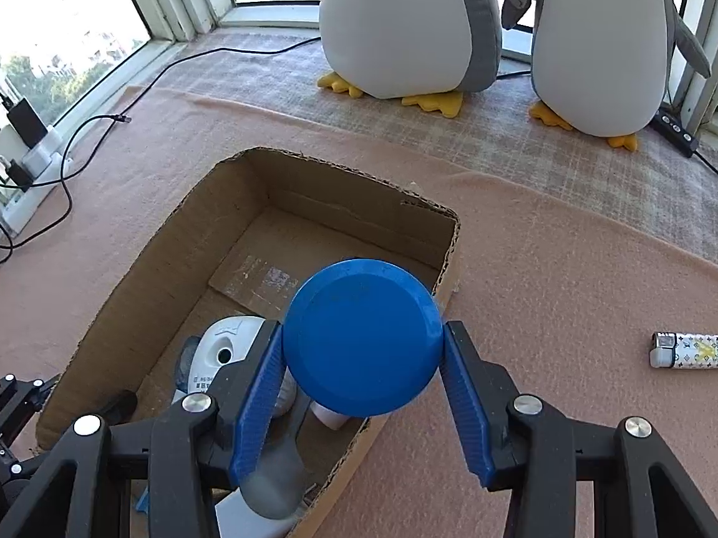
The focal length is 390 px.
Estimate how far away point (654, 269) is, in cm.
21.3
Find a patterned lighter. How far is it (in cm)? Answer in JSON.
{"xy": [672, 350], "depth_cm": 17.1}
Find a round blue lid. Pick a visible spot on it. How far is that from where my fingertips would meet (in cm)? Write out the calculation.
Where the fingertips would meet: at (364, 336), depth: about 12.9 cm
Round blue lid: at (360, 327), depth: about 11.1 cm
Forward = object depth - fingertip depth = 11.1 - 12.9 = -1.8 cm
Right of the fingertips: about -0.1 cm
Down from the fingertips: about -0.8 cm
Distance = sqrt(forward^2 + right^2 + down^2) = sqrt((-1.8)^2 + (-0.1)^2 + (-0.8)^2) = 2.0 cm
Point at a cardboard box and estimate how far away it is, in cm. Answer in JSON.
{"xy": [267, 217], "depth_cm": 28.9}
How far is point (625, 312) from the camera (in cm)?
20.3
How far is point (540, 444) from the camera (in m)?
0.060
